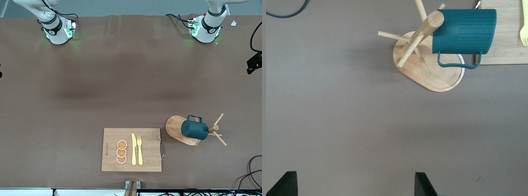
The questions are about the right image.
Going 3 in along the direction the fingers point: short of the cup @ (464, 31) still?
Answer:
yes
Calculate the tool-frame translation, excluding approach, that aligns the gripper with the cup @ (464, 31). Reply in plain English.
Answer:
For the TCP to aim directly at the cup @ (464, 31), the required in-plane correction is 7.0 in to the right and 7.1 in up.
